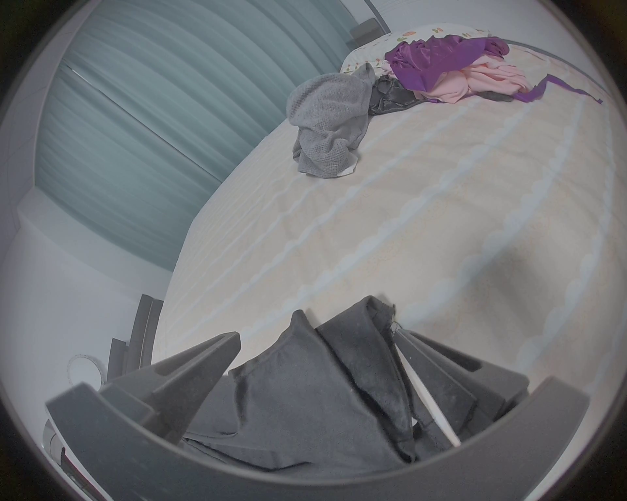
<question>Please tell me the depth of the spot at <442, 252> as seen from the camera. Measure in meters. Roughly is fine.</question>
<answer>0.12 m</answer>
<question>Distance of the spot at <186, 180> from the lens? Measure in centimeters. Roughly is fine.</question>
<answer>125 cm</answer>
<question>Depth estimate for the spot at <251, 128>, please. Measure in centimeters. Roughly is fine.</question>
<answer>109 cm</answer>
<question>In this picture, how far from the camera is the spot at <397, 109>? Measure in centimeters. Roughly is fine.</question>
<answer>23 cm</answer>
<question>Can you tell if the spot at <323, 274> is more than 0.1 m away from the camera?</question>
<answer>yep</answer>
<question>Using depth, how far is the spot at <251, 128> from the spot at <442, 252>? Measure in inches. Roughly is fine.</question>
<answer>58 in</answer>
